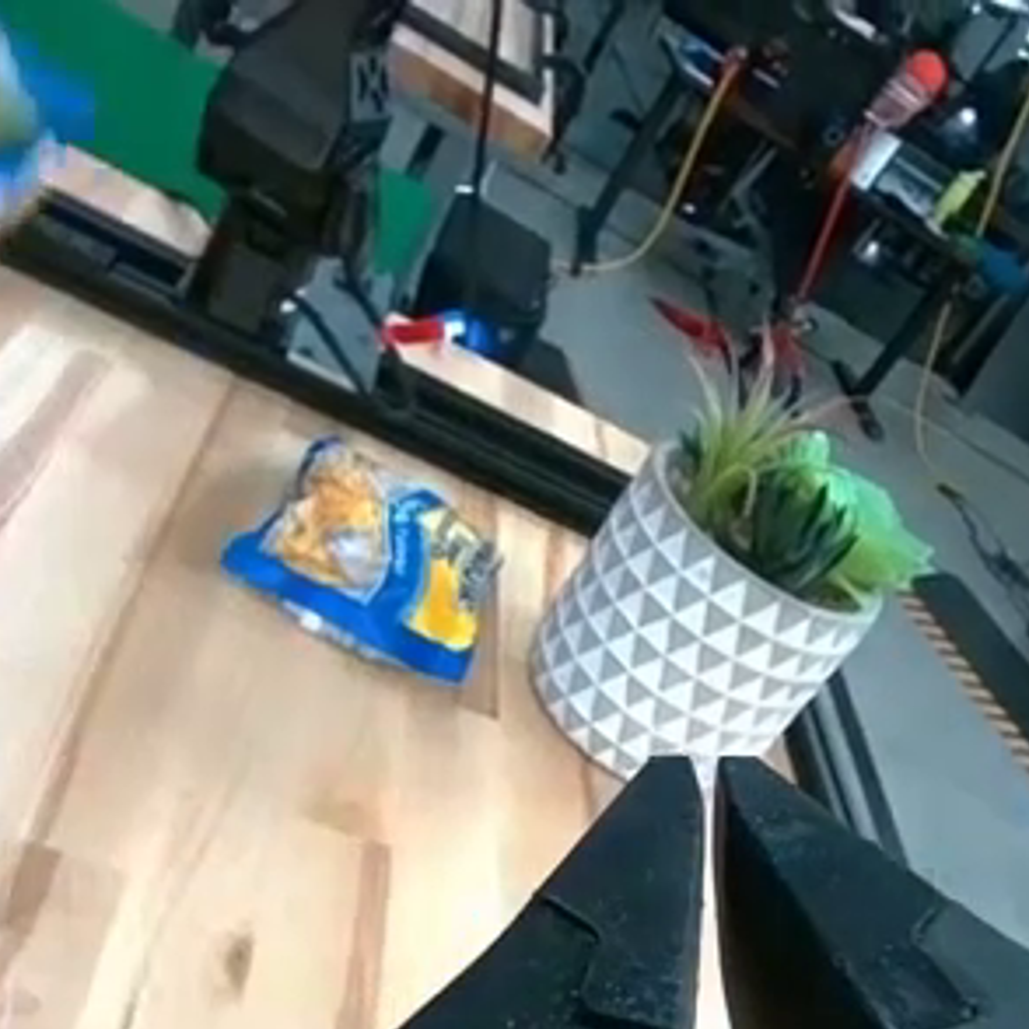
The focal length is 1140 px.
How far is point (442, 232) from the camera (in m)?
2.064
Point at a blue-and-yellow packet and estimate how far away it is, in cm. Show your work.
Pixel: (365, 554)
Endpoints: (282, 511), (477, 615)
Span in pixels = sqrt((477 - 282)^2 + (615 - 511)^2) = 221 px
Real span: about 9.6 cm
Distance = focal length * real span / span in pixels = 1140 * 9.6 / 221 = 49.5 cm
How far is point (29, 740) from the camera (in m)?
0.378
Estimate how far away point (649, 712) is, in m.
0.518
